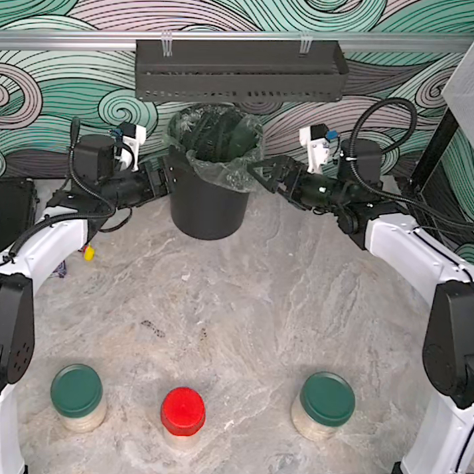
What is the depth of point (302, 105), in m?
1.116
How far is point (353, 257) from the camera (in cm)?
108.8
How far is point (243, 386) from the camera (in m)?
0.899
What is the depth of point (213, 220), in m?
1.142
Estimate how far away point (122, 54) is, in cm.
101.7
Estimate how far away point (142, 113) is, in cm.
113.1
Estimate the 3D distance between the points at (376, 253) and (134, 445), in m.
0.510
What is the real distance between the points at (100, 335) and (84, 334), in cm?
3.2
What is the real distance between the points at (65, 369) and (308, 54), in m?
0.754
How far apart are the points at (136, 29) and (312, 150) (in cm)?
42.8
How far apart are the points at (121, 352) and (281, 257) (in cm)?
41.3
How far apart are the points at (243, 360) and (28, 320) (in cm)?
51.1
